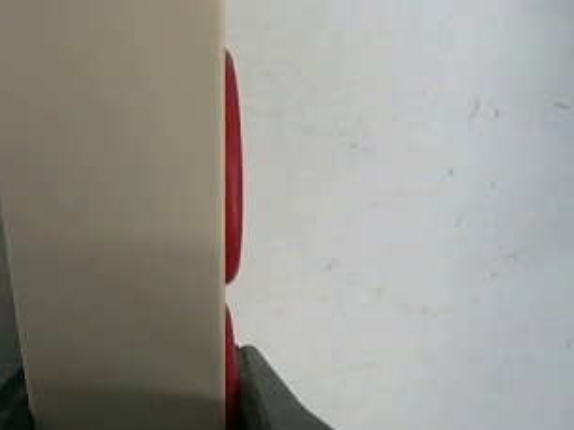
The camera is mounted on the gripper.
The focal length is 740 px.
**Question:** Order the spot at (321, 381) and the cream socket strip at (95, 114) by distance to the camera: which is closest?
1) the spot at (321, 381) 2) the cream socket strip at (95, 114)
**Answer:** 2

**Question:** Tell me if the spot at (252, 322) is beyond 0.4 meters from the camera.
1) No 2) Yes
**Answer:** 1

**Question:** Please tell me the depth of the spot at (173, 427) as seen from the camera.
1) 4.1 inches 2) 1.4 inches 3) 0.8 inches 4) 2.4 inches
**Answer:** 1

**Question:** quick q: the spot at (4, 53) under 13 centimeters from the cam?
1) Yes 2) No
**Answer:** 1

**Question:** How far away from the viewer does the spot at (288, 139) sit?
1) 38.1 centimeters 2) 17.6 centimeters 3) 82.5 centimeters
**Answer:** 2

